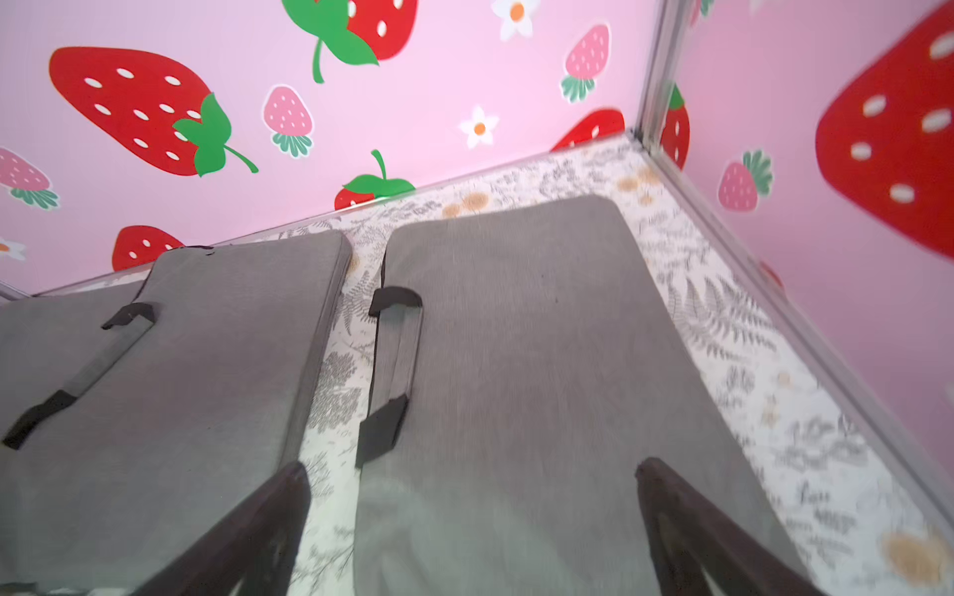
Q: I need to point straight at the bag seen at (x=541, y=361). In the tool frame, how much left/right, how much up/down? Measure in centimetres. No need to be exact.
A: It's 6 cm right and 11 cm down.
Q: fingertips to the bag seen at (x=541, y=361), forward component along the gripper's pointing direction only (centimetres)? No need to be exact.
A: I'd say 20 cm.
